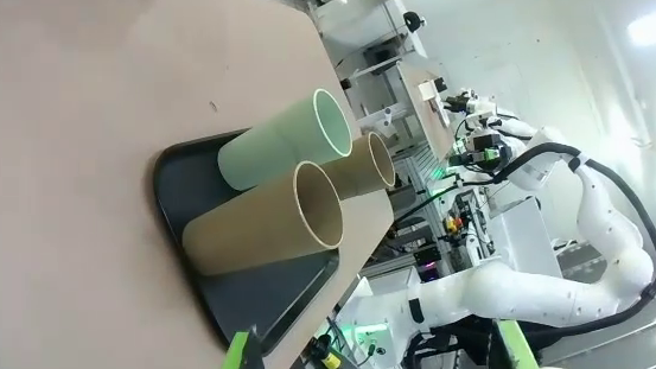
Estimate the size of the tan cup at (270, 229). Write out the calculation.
Actual span ≈ 16.6 cm
Endpoints: (197, 269), (336, 195)
Span in pixels = √((336 − 197)² + (269 − 195)²) = 157 px
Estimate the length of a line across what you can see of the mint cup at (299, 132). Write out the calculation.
Actual span ≈ 16.9 cm
Endpoints: (218, 160), (344, 118)
Span in pixels = √((344 − 218)² + (160 − 118)²) = 133 px
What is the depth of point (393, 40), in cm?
502.4
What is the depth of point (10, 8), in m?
0.29
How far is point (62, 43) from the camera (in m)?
0.35
